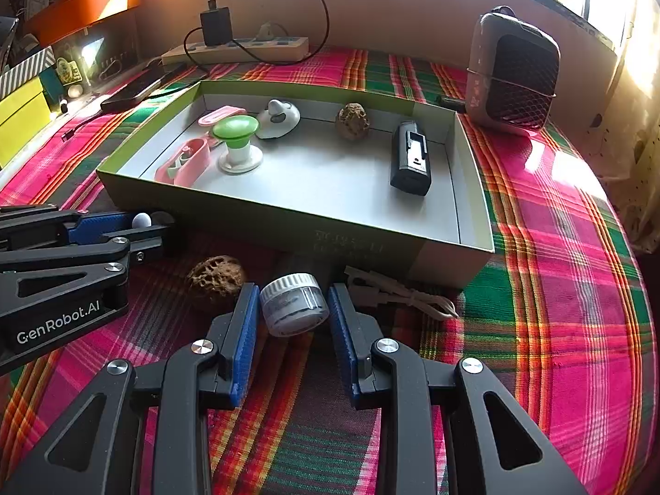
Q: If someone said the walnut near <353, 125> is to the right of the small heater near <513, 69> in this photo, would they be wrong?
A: Yes
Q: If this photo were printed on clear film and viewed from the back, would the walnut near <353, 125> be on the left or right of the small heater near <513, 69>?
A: Right
